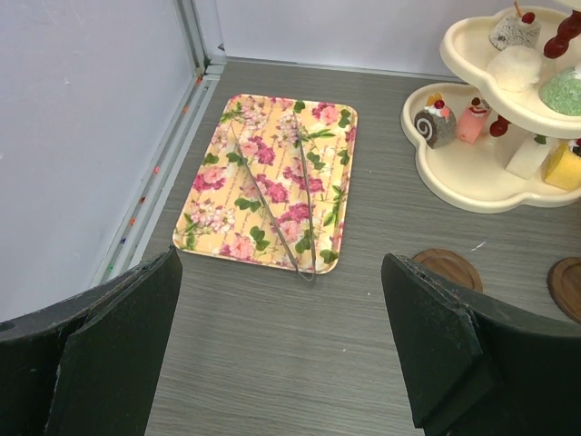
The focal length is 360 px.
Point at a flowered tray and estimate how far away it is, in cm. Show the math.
Pixel: (227, 173)
Endpoints: (198, 168), (349, 193)
Span in the image = sqrt((349 - 198)**2 + (193 - 168)**2) = 153 px
Physical span ~ 21.9 cm
Distance from the camera = focal length * physical span / span in the image = 360 * 21.9 / 153 = 51.5 cm
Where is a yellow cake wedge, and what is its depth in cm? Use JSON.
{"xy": [565, 166], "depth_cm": 46.8}
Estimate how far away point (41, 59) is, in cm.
36.1
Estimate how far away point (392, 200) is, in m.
0.493
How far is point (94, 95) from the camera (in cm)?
44.3
